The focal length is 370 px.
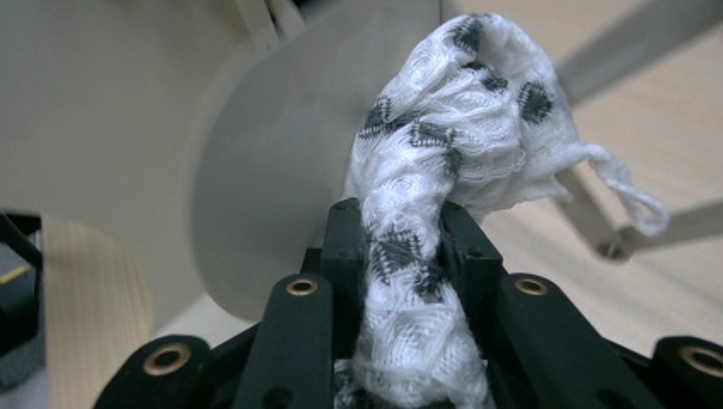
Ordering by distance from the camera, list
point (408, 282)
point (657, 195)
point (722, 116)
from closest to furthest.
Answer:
point (408, 282), point (657, 195), point (722, 116)

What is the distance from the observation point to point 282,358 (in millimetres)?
54

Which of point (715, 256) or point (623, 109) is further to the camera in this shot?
point (623, 109)

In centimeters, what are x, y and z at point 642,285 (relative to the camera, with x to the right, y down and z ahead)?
(13.9, 4.0, 18.1)

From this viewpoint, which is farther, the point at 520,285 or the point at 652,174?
the point at 652,174

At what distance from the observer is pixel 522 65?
0.094 m

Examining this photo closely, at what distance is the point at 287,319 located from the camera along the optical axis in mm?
62

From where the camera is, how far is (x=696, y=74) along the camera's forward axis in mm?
278

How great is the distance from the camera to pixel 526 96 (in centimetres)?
9.5

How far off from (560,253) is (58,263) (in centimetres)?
35.2

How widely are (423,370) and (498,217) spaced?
0.178m

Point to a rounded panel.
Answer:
(282, 171)

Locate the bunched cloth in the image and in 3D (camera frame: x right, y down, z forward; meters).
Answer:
(461, 109), at (0.025, -0.023, 0.092)

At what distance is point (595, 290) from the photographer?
18.5cm

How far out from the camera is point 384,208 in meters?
0.084

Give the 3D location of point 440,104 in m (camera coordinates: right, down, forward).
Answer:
(0.020, -0.025, 0.092)

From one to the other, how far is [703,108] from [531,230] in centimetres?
16.2

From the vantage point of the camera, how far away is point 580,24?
36.2cm

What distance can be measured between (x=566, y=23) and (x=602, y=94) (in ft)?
0.434
